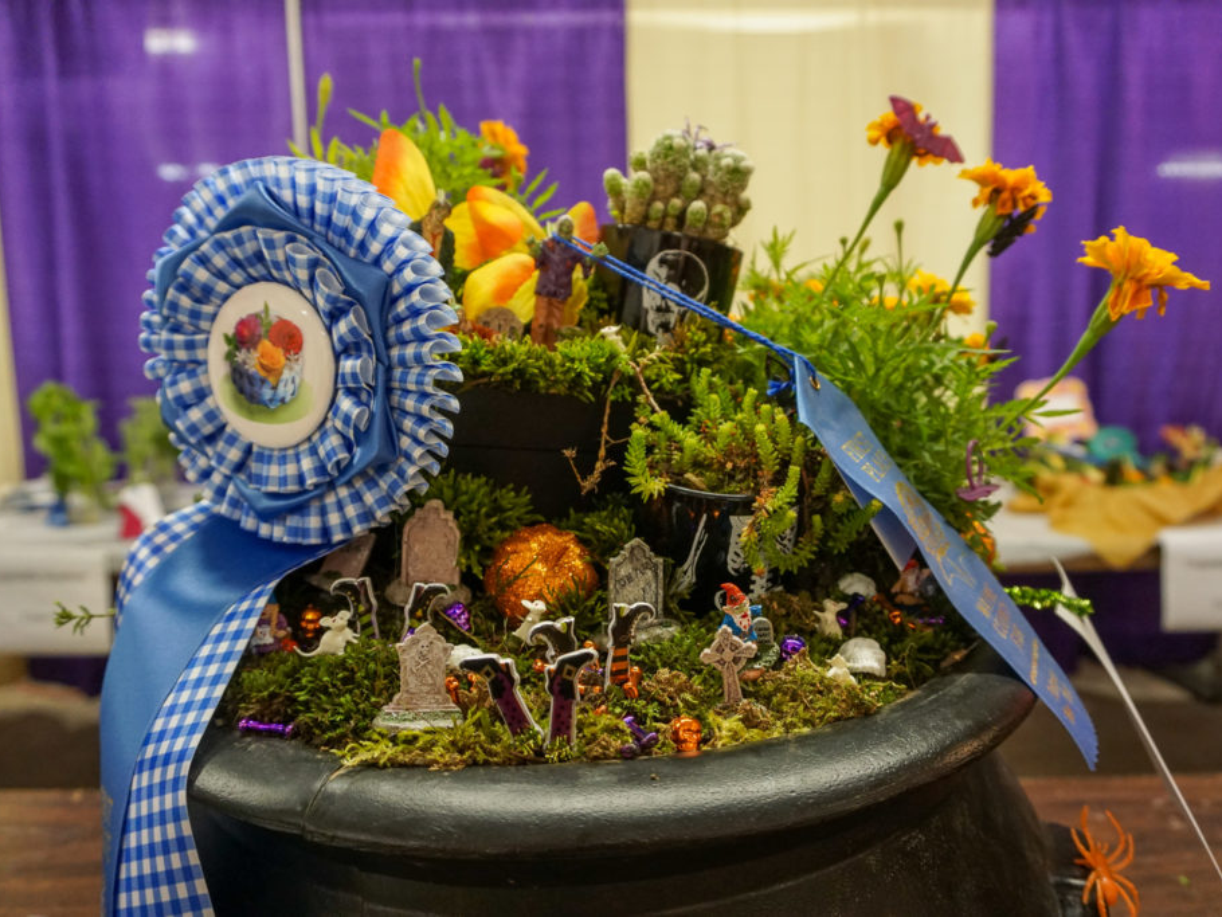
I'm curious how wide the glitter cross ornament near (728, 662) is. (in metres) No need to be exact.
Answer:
0.02 metres
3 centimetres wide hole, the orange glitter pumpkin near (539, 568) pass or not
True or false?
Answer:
false
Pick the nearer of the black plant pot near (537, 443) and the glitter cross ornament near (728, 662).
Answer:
the glitter cross ornament
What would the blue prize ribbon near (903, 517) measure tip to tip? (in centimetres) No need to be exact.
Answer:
31 centimetres
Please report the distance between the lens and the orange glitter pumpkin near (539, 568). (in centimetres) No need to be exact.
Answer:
51 centimetres
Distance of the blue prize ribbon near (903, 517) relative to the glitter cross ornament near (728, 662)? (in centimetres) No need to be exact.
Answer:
10 centimetres
